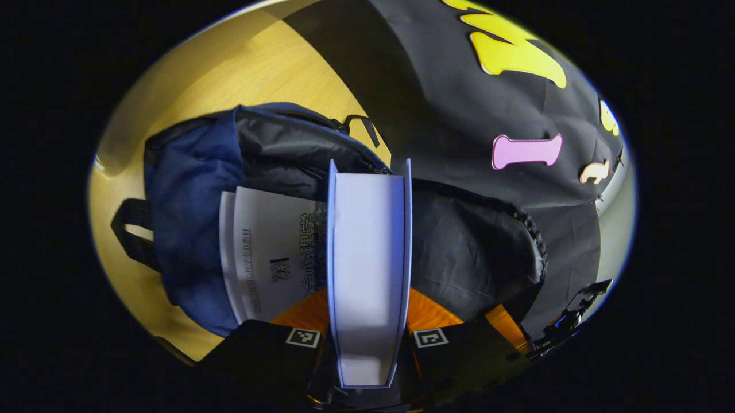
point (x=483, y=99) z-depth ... 29 cm.
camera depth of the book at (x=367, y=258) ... 9 cm.
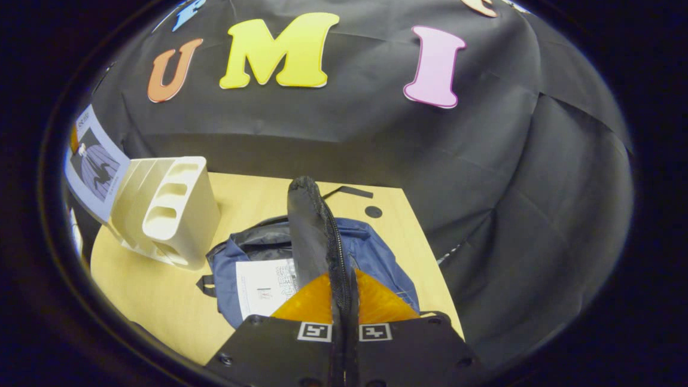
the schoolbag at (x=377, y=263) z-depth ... 41 cm.
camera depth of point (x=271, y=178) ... 73 cm.
